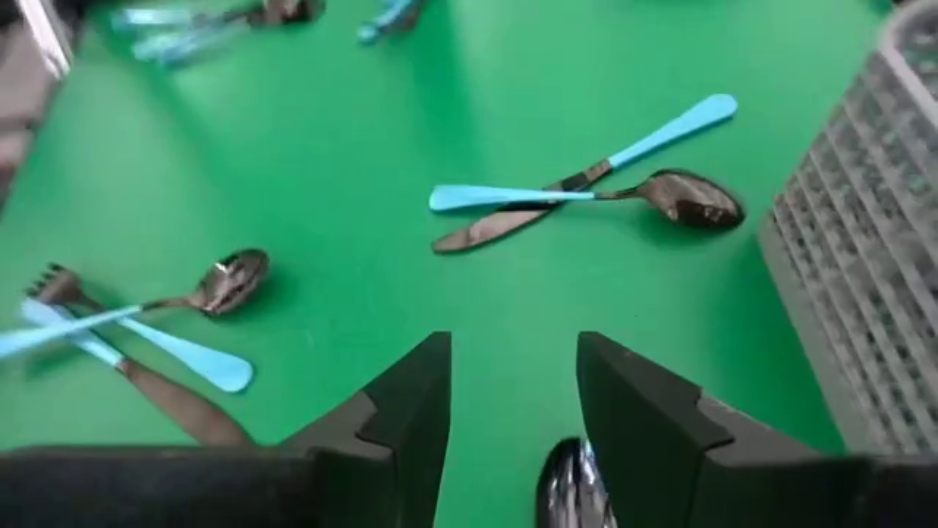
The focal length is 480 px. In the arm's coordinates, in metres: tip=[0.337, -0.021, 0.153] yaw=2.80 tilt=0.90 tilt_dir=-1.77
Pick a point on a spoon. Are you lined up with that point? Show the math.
Spoon: at (570, 484)
Spot straight below the gripper: (545, 451)
Offset right in the picture ≈ 0.011 m
Offset up in the picture ≈ -0.017 m
Picture right, in the arm's axes = (cos(yaw), sin(yaw)) = (cos(2.80), sin(2.80)) = (-0.942, 0.335)
Picture up, in the arm's axes = (-sin(yaw), cos(yaw)) = (-0.335, -0.942)
Move = offset right × picture right + offset up × picture up = 0.011 × (-0.942, 0.335) + (-0.017) × (-0.335, -0.942) = (-0.005, 0.020) m
New position = tip + move = (0.337, -0.021) + (-0.005, 0.020) = (0.332, -0.001) m
Distance to move = √((-0.005)² + 0.020²) = 0.021 m
Lined up (within 0.02 m)? 0.021 ≥ 0.02, so no
